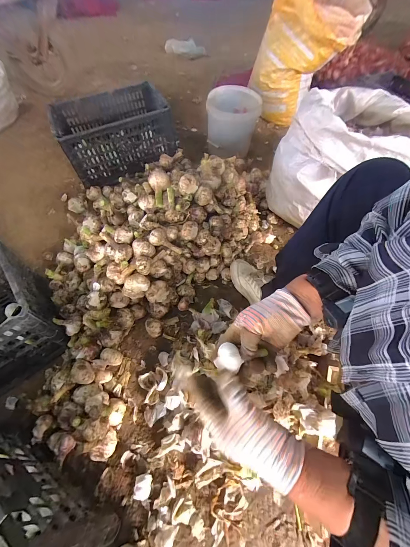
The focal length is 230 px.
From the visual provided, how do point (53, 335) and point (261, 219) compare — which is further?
point (261, 219)

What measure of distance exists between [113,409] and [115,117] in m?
1.353

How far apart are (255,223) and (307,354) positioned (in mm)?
505

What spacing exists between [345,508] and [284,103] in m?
1.682

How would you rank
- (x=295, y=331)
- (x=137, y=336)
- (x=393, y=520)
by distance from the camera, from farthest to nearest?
1. (x=137, y=336)
2. (x=295, y=331)
3. (x=393, y=520)

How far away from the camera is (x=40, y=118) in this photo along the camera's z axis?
1298 mm

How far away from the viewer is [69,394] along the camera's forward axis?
1.882 feet

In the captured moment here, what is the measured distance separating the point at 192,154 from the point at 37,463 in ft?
4.908

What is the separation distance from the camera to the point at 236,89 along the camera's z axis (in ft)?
3.982

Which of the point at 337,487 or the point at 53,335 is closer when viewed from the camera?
the point at 337,487

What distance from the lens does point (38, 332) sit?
539 millimetres

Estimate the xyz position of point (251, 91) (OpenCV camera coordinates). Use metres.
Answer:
(0.250, -0.987, 1.221)

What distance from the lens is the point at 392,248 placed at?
222mm

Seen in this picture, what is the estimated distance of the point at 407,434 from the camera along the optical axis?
19.8 centimetres

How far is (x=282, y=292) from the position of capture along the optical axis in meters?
0.355

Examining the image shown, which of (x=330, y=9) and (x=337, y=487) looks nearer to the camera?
(x=337, y=487)

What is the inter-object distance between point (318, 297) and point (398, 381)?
145 millimetres

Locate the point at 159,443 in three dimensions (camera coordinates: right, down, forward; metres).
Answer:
(-0.104, 0.390, 0.516)

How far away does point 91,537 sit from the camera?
1.173ft

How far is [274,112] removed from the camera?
4.481 feet

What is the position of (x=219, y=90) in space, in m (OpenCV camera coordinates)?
(0.076, -0.953, 1.170)

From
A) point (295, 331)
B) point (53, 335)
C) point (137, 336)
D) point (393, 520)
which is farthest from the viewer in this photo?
point (137, 336)

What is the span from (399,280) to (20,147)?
1742 millimetres
